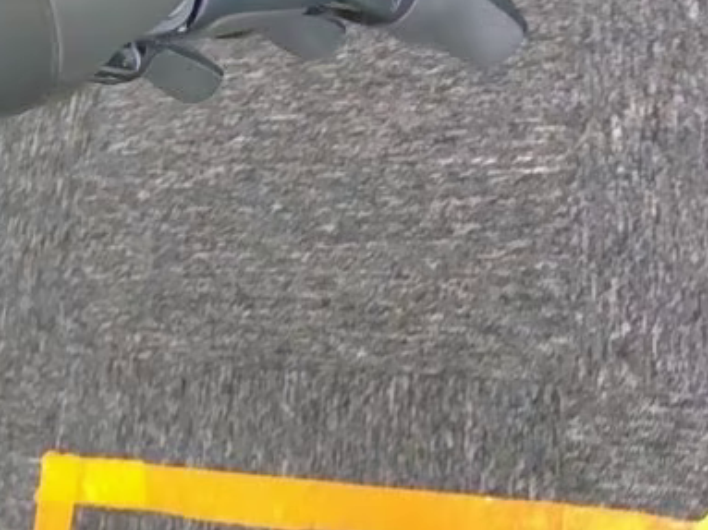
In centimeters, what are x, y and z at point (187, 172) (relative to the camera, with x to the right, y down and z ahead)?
(-13.0, -7.2, 61.6)

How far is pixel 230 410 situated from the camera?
575 millimetres

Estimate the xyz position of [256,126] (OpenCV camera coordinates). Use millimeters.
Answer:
(-76, -107, 607)

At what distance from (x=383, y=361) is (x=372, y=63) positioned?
0.220 m

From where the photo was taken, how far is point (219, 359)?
584 mm

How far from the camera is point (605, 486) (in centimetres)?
50.4

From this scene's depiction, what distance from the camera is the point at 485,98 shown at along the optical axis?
567 millimetres

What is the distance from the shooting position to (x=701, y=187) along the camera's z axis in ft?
1.711

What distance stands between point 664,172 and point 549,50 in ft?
0.382

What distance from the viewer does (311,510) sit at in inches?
21.54

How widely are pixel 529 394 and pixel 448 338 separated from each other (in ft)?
0.209

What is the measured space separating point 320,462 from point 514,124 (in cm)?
27.0

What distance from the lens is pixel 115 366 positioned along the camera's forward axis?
1.985 ft

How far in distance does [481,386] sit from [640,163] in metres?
0.182

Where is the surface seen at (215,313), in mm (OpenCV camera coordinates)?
(-104, 35, 592)

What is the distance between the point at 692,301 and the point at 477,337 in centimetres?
13.6

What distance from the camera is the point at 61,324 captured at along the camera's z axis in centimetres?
62.3

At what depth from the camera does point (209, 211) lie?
60.6cm
